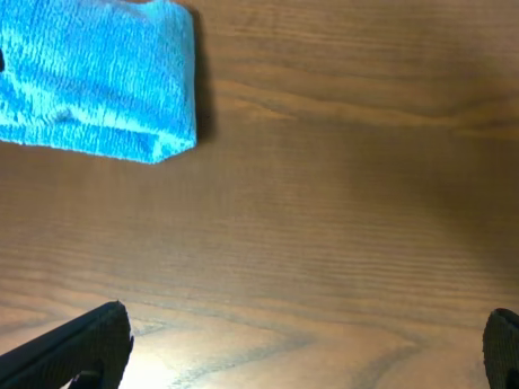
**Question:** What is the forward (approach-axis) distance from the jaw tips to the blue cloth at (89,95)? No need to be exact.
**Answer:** The forward offset of the blue cloth from the gripper's fingertips along the gripper's pointing direction is 8 inches.

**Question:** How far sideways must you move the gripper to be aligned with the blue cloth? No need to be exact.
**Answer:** To be in line with the blue cloth, the fingertips should slide 6 inches to the left.

